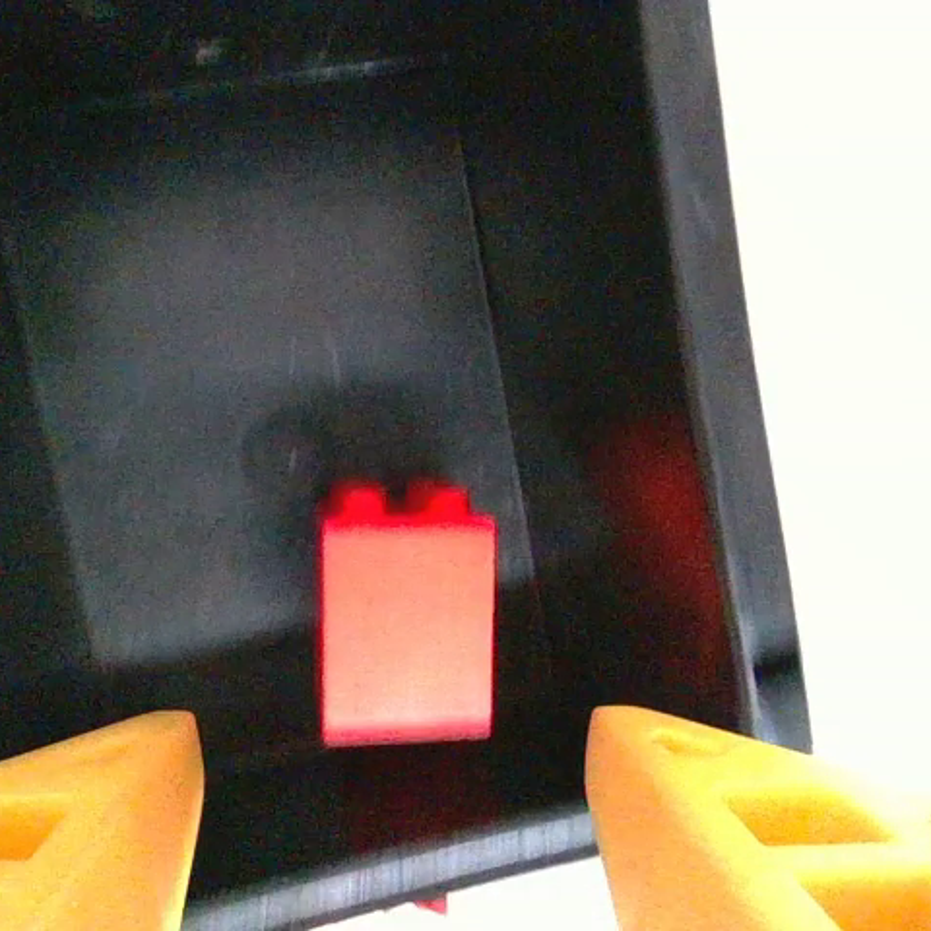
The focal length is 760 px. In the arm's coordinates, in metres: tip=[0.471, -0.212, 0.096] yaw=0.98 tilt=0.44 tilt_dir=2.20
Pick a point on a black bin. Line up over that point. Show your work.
Black bin: pixel (705, 291)
Going straight down, the gripper lands at: (357, 655)
Gap right in the picture ~ 0.039 m
Gap up in the picture ~ 0.056 m
Picture right, in the arm's axes = (cos(yaw), sin(yaw)) = (cos(0.98), sin(0.98)) = (0.557, 0.830)
Picture up, in the arm's axes = (-sin(yaw), cos(yaw)) = (-0.830, 0.557)
Move = gap right * picture right + gap up * picture up = 0.039 * (0.557, 0.830) + 0.056 * (-0.830, 0.557) = (-0.025, 0.064) m
Target = tip + move = (0.471, -0.212) + (-0.025, 0.064) = (0.446, -0.148) m
Length of the move = sqrt((-0.025)**2 + 0.064**2) = 0.069 m
Lined up before the move (within 0.02 m)? 0.069 >= 0.02, so no
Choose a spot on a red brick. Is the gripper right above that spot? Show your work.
Red brick: pixel (408, 631)
Going straight down, the gripper lands at: (357, 655)
Gap right in the picture ~ 0.009 m
Gap up in the picture ~ 0.004 m
Picture right, in the arm's axes = (cos(yaw), sin(yaw)) = (cos(0.98), sin(0.98)) = (0.557, 0.830)
Picture up, in the arm's axes = (-sin(yaw), cos(yaw)) = (-0.830, 0.557)
Move = gap right * picture right + gap up * picture up = 0.009 * (0.557, 0.830) + 0.004 * (-0.830, 0.557) = (0.002, 0.010) m
Target = tip + move = (0.471, -0.212) + (0.002, 0.010) = (0.473, -0.202) m
Length of the move = sqrt(0.002**2 + 0.010**2) = 0.010 m
Lined up (within 0.02 m)? 0.010 < 0.02, so yes
